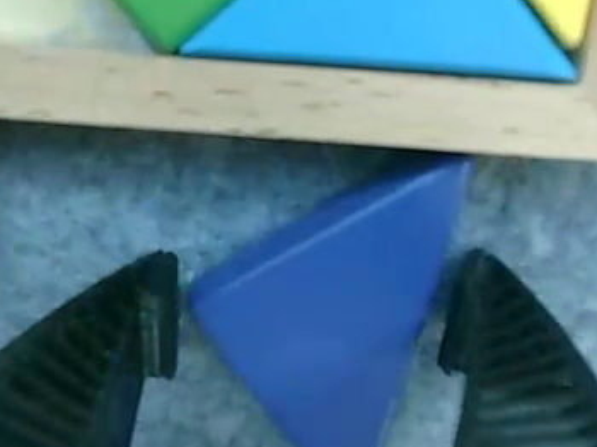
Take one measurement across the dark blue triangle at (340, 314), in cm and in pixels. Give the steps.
Real span ≈ 3.1 cm
Opposite edges: (210, 271), (415, 340)
Span in the image = √((415 − 210)² + (340 − 271)²) = 216 px
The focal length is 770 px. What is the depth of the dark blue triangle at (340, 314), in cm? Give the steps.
Distance from the camera = focal length × real span / span in the image = 770 × 3.1 / 216 = 11.1 cm
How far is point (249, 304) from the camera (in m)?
0.107
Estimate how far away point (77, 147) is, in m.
0.114
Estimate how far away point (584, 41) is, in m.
0.094
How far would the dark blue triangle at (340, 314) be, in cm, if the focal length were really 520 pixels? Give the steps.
Distance from the camera = focal length × real span / span in the image = 520 × 3.1 / 216 = 7.5 cm
